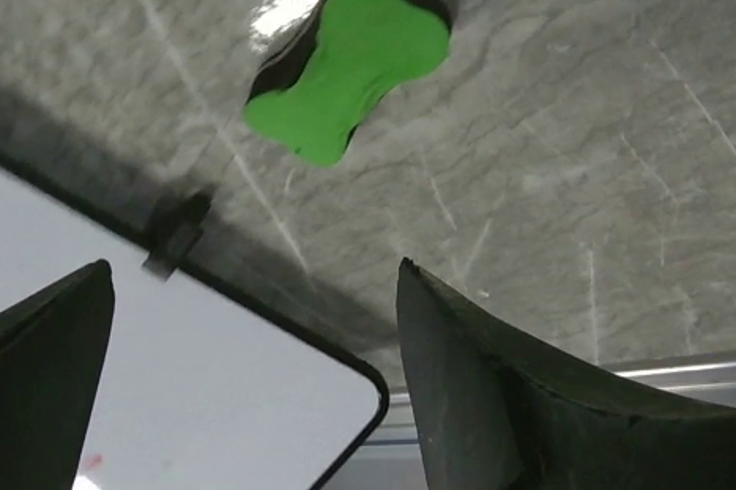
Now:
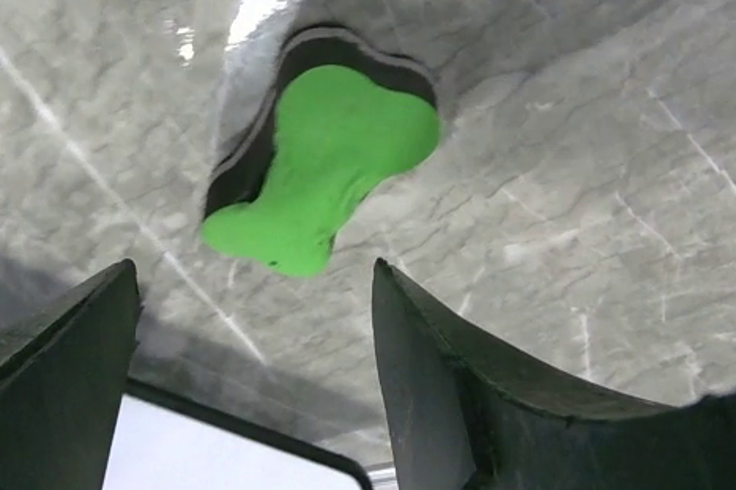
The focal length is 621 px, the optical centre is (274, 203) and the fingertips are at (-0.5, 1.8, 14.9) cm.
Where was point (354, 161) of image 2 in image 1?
[377, 63]
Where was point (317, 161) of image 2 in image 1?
[346, 59]
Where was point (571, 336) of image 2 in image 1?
[578, 271]
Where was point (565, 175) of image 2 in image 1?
[577, 113]
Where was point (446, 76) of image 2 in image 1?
[482, 15]
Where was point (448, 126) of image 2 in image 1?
[480, 60]
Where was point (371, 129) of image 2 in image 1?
[394, 37]
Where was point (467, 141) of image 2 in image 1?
[495, 74]
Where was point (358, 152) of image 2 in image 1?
[381, 55]
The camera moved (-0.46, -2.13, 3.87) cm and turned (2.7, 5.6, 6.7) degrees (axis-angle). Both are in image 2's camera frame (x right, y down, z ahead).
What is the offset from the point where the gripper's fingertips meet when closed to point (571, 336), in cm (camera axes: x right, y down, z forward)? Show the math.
In image 1: (578, 271)
Lens distortion: small
Corrected for the turn = (578, 271) rotated by (-2.7, -5.6, -6.7) degrees = (515, 266)
Parallax in y = 266 − 336 = -70 px
Pixels from centre = 266 − 203 = 63 px
Depth = (focal length × move down − pixels from centre × move ahead) ÷ parallax = (621 × (-2.13) − 63 × 3.87) ÷ (-70) = (-1322.73 − 243.81) ÷ (-70) = -1566.54 ÷ (-70) = 22.4 cm
Right of the camera = (x − centre x) × depth ÷ focal length = (571 − 274) × 22.4 ÷ 621 = 10.7 cm
Down from the camera = (y − centre y) × depth ÷ focal length = (336 − 203) × 22.4 ÷ 621 = 4.8 cm
From the fingertips = (right, down, depth) − fingertips = (10.7, 4.8, 22.4) − (-0.5, 1.8, 14.9) = (11.2, 3.0, 7.5) cm
If I closed now, would that point be between the fingertips? no
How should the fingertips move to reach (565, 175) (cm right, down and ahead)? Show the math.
In image 1: (577, 113)
Lens distortion: small
Corrected for the turn = (577, 113) rotated by (-2.7, -5.6, -6.7) degrees = (493, 116)
Parallax in x = 493 − 565 = -72 px
Pixels from centre = 493 − 274 = 219 px
Depth = (focal length × move right − pixels from centre × move ahead) ÷ parallax = (621 × (-0.46) − 219 × 3.87) ÷ (-72) = (-285.66 − 847.53) ÷ (-72) = -1133.19 ÷ (-72) = 15.7 cm
Right of the camera = (x − centre x) × depth ÷ focal length = (565 − 274) × 15.7 ÷ 621 = 7.4 cm
Down from the camera = (y − centre y) × depth ÷ focal length = (175 − 203) × 15.7 ÷ 621 = -0.7 cm
From the fingertips = (right, down, depth) − fingertips = (7.4, -0.7, 15.7) − (-0.5, 1.8, 14.9) = (7.9, -2.5, 0.8) cm
If I closed now, would that point be between the fingertips? no
